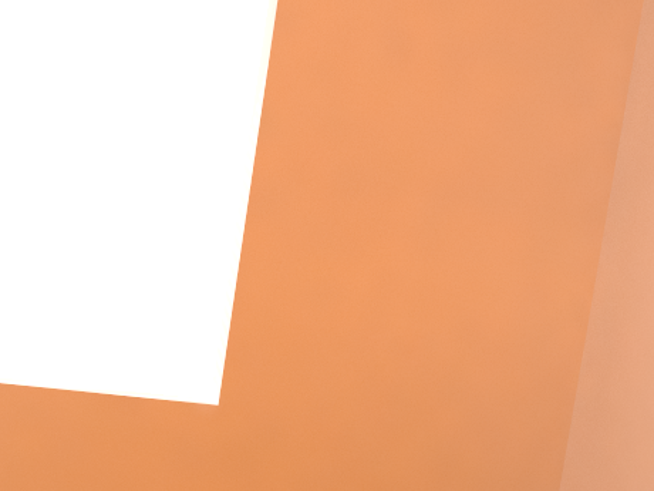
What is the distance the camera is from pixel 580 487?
383 cm

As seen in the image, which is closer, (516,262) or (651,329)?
(651,329)

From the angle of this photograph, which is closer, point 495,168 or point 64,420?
point 64,420

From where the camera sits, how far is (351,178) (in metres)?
3.65

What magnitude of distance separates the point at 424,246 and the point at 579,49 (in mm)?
768

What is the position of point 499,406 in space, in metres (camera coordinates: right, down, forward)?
(0.53, 0.49, 3.85)

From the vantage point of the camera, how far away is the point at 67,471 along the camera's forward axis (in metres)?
3.44

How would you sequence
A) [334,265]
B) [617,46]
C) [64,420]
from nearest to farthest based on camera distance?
[64,420] < [334,265] < [617,46]

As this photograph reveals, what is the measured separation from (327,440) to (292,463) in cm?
13

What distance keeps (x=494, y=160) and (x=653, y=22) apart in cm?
63

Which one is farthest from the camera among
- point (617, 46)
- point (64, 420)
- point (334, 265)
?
point (617, 46)

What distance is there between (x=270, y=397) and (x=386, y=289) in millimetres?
466

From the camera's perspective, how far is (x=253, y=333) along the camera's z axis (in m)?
3.59

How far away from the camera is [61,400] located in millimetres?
3425

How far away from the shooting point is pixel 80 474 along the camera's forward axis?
3.45 meters

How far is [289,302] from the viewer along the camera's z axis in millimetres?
3618

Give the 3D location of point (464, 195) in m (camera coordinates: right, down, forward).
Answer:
(0.41, -0.15, 3.77)

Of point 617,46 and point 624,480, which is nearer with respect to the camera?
point 624,480

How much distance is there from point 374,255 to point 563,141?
69 cm

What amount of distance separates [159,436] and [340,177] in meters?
0.90

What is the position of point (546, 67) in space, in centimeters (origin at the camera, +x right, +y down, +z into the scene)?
(66, -53, 383)

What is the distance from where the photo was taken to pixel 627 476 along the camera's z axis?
3.60 meters

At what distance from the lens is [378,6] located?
12.0 ft
